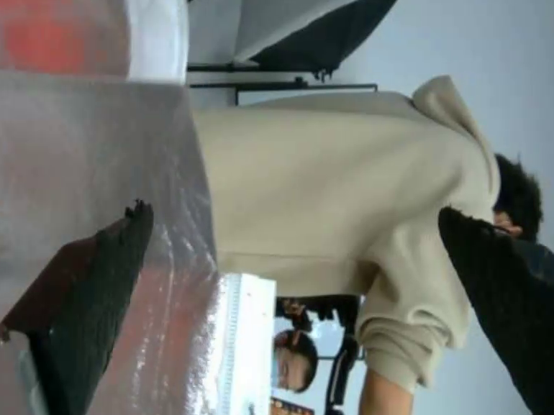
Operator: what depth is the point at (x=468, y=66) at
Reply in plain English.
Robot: From the lens, the point at (x=468, y=66) is about 2.34 m away.
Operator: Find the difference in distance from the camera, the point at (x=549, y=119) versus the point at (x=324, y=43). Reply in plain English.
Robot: Seen from the camera, the point at (x=549, y=119) lies further off than the point at (x=324, y=43) by about 1.05 m.
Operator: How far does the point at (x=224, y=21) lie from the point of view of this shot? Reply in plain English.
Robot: The point at (x=224, y=21) appears at a camera distance of 2.42 m.
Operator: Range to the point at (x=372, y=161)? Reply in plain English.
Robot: In this image, the depth of the point at (x=372, y=161) is roughly 0.66 m.
